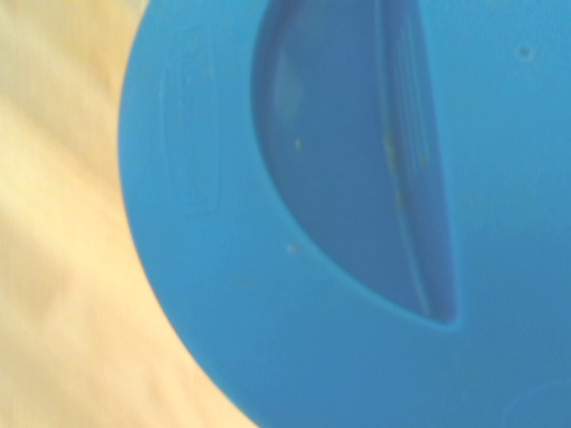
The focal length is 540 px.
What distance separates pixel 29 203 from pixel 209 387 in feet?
0.618

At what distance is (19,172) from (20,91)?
0.061 m

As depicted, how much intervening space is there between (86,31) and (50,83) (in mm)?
48

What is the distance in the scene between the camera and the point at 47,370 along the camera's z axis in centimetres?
39.0

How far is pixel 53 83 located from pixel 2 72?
0.123ft

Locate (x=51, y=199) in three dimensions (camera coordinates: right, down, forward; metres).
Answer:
(-0.174, -0.007, 0.404)

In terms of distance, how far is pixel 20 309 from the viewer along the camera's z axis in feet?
1.288

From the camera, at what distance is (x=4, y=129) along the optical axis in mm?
405

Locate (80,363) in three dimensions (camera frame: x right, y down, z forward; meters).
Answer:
(-0.148, 0.111, 0.391)

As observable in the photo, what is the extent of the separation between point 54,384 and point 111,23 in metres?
0.270

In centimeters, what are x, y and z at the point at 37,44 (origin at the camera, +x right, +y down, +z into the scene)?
(-18.7, -12.4, 41.0)

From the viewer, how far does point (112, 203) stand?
40.8 cm

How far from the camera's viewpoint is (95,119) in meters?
0.411

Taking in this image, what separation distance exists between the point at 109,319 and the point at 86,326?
0.017 metres

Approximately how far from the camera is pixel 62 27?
1.351 feet

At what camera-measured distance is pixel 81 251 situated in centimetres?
40.0

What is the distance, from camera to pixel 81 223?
0.403 m

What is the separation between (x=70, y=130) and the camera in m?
0.409
